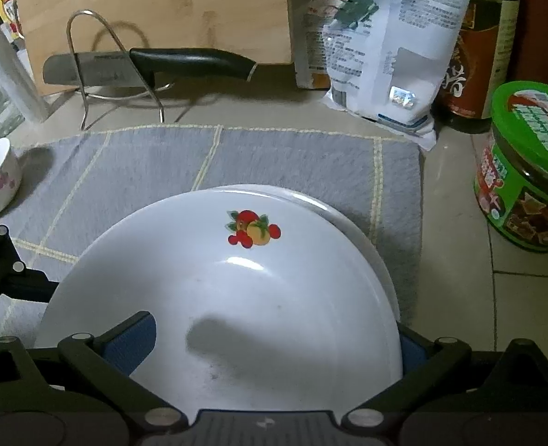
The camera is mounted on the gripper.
What's the range from the camera to the dark bottle at pixel <480, 36>?
About 18.4 cm
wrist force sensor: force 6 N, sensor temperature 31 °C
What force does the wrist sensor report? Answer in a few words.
6 N
Using depth, how far is point <98, 161> from the food bag at pixel <393, 36>?
About 30.6 cm
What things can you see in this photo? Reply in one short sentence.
There are white plates, a grey cloth, a black-handled knife, a wire stand, a plastic bag, a dark bottle and a green-lidded container.
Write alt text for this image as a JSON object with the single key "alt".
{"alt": "White plates with a small fruit design on a grey cloth, seen from a gripper, with kitchen items behind"}
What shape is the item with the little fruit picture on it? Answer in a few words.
Round
